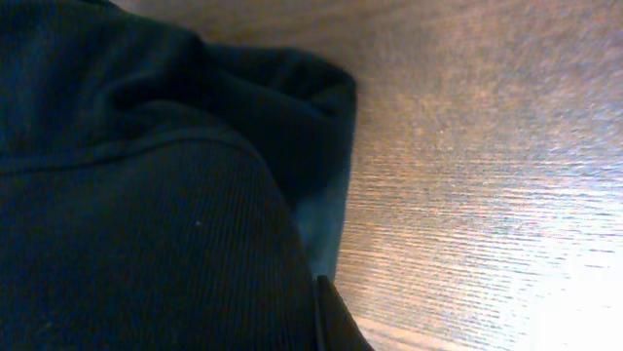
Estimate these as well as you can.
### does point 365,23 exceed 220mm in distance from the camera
No

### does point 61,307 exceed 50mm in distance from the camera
Yes

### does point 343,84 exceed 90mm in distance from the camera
Yes

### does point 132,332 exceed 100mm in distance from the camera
No

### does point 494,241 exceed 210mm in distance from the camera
No

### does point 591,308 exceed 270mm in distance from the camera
No

